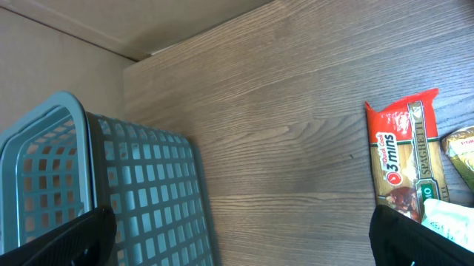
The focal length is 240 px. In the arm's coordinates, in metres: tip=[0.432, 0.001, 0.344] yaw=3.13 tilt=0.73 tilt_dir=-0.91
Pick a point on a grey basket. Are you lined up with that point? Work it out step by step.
Grey basket: pixel (86, 159)
Where the gripper would land if it went straight down: (338, 172)
Offset right in the picture ~ -0.248 m
Offset up in the picture ~ 0.018 m
Picture right, in the arm's axes = (cos(yaw), sin(yaw)) = (cos(3.13), sin(3.13)) = (-1.000, 0.012)
Picture up, in the arm's axes = (-sin(yaw), cos(yaw)) = (-0.012, -1.000)
Move = offset right * picture right + offset up * picture up = -0.248 * (-1.000, 0.012) + 0.018 * (-0.012, -1.000) = (0.248, -0.021) m
New position = tip + move = (0.432, 0.001) + (0.248, -0.021) = (0.680, -0.020) m
Distance to move = sqrt(0.248**2 + (-0.021)**2) = 0.249 m
Lined up (within 0.02 m)? 0.249 >= 0.02, so no
